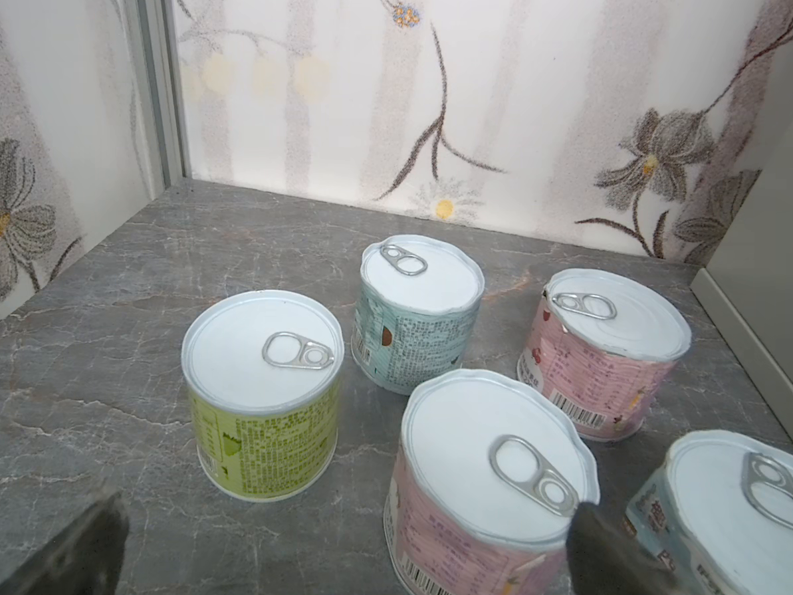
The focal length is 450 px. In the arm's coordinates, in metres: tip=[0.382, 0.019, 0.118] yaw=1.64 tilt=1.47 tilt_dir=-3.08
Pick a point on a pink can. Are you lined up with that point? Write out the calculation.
Pink can: pixel (610, 337)
Going straight down, the gripper lands: below the picture
Error right in the picture ≈ 0.147 m
Error up in the picture ≈ 0.125 m
Picture right, in the arm's axes = (cos(yaw), sin(yaw)) = (cos(1.64), sin(1.64)) = (-0.069, 0.998)
Picture up, in the arm's axes = (-sin(yaw), cos(yaw)) = (-0.998, -0.069)
Move = error right × picture right + error up × picture up = 0.147 × (-0.069, 0.998) + 0.125 × (-0.998, -0.069) = (-0.135, 0.138) m
Target = tip + move = (0.382, 0.019) + (-0.135, 0.138) = (0.247, 0.157) m
Distance to move = √((-0.135)² + 0.138²) = 0.193 m
Lined up (within 0.02 m)? 0.193 ≥ 0.02, so no
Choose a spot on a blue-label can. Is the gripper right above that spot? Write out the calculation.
Blue-label can: pixel (419, 278)
Going straight down, the gripper lands: below the picture
Error right in the picture ≈ 0.052 m
Error up in the picture ≈ 0.166 m
Picture right, in the arm's axes = (cos(yaw), sin(yaw)) = (cos(1.64), sin(1.64)) = (-0.069, 0.998)
Picture up, in the arm's axes = (-sin(yaw), cos(yaw)) = (-0.998, -0.069)
Move = error right × picture right + error up × picture up = 0.052 × (-0.069, 0.998) + 0.166 × (-0.998, -0.069) = (-0.169, 0.040) m
Target = tip + move = (0.382, 0.019) + (-0.169, 0.040) = (0.213, 0.059) m
Distance to move = √((-0.169)² + 0.040²) = 0.174 m
Lined up (within 0.02 m)? 0.174 ≥ 0.02, so no
